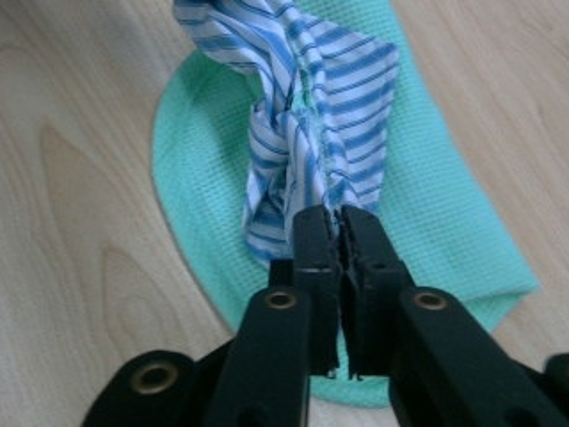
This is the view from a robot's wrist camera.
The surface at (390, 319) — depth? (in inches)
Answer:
2.9 in
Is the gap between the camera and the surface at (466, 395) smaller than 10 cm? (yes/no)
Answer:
yes
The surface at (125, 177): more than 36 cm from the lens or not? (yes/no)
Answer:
no
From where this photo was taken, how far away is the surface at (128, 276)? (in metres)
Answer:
0.142 m
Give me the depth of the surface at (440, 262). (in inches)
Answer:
5.9 in
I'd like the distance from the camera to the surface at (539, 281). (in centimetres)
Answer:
17.2 cm
